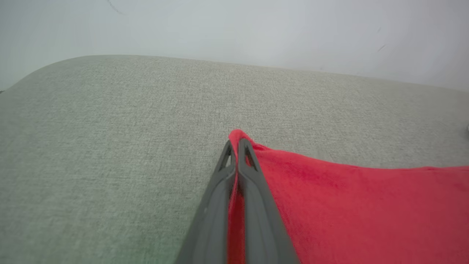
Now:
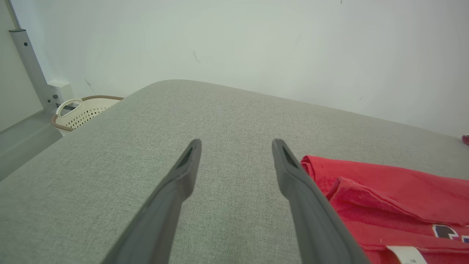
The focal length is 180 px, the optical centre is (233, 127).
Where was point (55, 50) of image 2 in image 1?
out of view
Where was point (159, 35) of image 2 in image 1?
out of view
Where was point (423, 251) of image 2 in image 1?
out of view
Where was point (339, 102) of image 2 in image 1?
[346, 62]
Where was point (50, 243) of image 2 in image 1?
out of view
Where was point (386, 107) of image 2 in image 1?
[404, 63]
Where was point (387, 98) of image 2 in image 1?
[409, 50]
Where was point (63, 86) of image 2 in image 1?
out of view
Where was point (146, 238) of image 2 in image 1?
on the gripper
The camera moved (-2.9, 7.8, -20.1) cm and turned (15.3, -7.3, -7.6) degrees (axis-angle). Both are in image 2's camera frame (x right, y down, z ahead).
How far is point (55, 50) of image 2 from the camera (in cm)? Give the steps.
Match in image 1: out of view, so can't triangulate
Depth ≈ 64.3 cm
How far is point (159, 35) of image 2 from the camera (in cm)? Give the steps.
Match in image 1: out of view, so can't triangulate
Depth ≈ 56.8 cm
